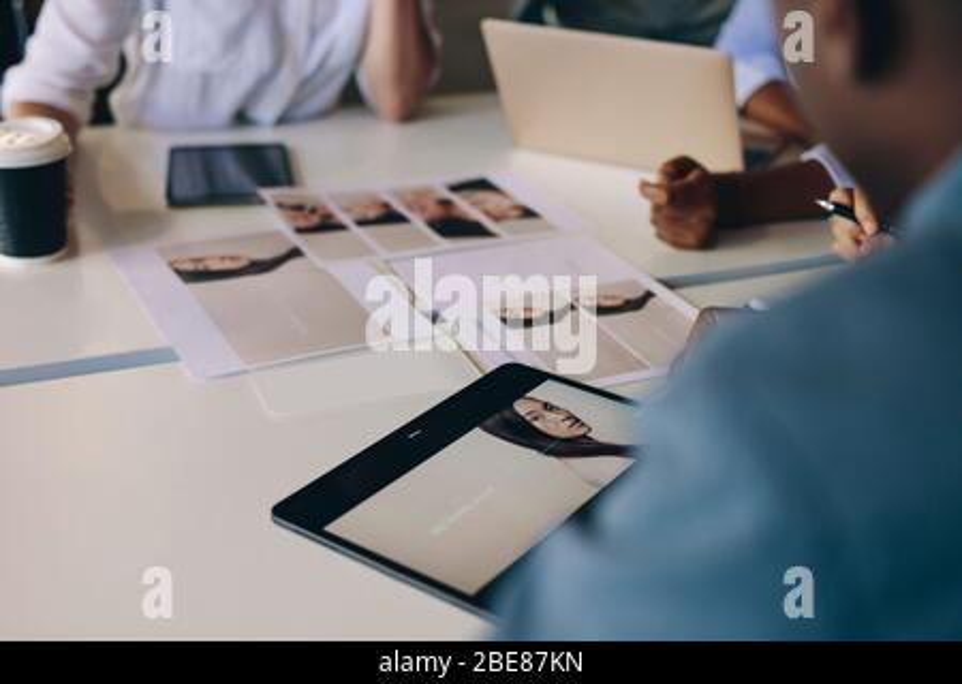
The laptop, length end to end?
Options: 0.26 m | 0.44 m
0.26 m
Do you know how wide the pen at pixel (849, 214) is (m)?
0.01 m
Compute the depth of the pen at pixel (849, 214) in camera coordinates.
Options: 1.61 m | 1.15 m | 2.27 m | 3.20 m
1.61 m
